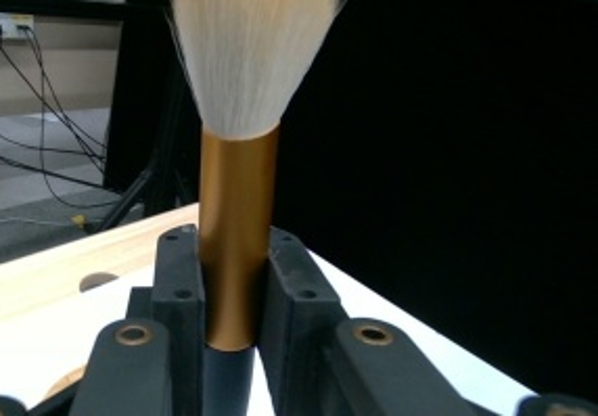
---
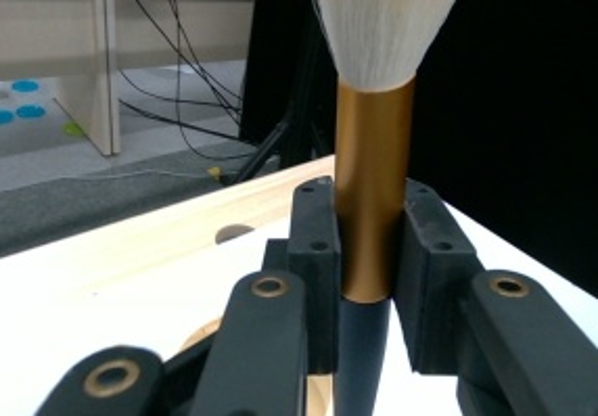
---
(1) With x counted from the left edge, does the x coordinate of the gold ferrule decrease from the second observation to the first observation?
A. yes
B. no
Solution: A.
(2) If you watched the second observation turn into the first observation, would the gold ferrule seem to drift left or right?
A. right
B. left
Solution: B.
